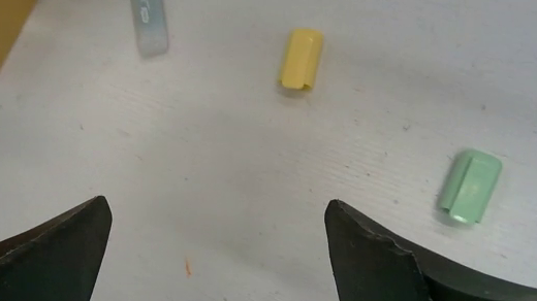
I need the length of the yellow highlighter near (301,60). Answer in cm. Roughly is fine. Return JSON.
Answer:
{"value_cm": 4}
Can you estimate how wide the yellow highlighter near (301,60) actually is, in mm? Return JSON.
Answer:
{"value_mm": 23}
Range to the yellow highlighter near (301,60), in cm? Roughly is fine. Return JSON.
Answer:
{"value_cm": 27}
